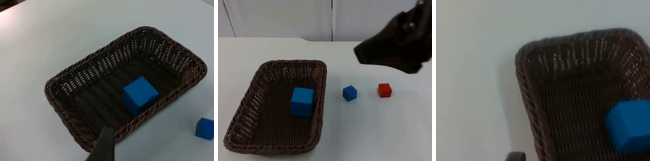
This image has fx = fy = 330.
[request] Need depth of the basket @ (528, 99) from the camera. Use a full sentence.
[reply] The image puts the basket @ (528, 99) at a depth of 16.6 inches.
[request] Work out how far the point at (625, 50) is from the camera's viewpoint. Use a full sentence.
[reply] Looking through the camera, the point at (625, 50) is about 19.7 inches away.
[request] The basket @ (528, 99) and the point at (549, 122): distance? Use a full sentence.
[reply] The point at (549, 122) lies at a distance from the basket @ (528, 99) of about 2.7 inches.
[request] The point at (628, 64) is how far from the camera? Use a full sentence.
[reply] Seen from the camera, the point at (628, 64) lies at a depth of 19.9 inches.
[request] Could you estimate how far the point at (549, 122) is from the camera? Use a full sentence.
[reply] As far as I can tell, the point at (549, 122) is 18.6 inches from the camera.
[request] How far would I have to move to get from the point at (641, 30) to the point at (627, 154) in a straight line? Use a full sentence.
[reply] The vector from the point at (641, 30) to the point at (627, 154) has a length of 9.6 inches.
